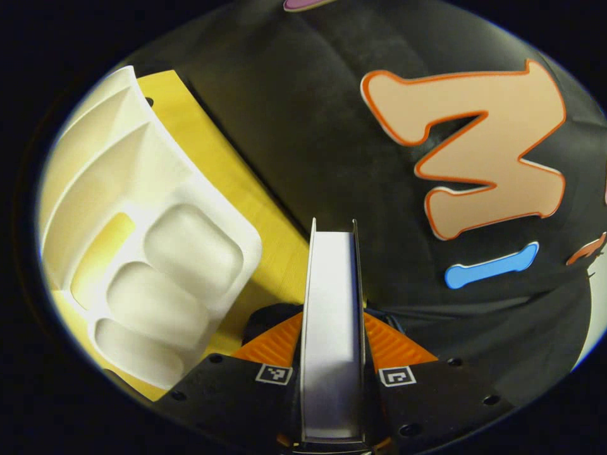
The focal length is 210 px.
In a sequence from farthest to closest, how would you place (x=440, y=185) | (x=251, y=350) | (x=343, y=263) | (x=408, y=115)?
1. (x=440, y=185)
2. (x=408, y=115)
3. (x=343, y=263)
4. (x=251, y=350)

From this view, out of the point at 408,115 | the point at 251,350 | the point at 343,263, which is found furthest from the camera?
the point at 408,115

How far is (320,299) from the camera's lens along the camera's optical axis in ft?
0.381

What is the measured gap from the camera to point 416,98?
160 mm

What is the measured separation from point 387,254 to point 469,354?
0.642 metres

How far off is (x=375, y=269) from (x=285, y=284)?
234 millimetres

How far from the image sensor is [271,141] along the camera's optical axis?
337 millimetres

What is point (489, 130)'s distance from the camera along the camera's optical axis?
0.440ft

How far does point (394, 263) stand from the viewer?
1.449ft

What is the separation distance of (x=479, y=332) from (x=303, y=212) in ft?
2.579

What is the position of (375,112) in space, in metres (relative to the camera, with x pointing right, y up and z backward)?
(0.083, 0.165, -0.204)

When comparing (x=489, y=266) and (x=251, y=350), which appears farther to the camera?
(x=489, y=266)

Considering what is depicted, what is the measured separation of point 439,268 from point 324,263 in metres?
0.410

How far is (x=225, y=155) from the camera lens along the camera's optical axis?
1.387 feet

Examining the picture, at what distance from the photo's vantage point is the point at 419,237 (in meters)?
0.344

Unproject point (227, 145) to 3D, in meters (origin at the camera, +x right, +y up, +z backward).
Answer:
(-0.191, 0.223, -0.429)

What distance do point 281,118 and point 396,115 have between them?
0.182 meters

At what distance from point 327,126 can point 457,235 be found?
1.015 ft

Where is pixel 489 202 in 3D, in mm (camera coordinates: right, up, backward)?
(280, 46, -209)

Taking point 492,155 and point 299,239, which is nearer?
point 492,155

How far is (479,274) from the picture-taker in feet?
1.148

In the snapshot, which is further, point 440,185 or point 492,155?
point 440,185

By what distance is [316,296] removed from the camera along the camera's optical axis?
118mm
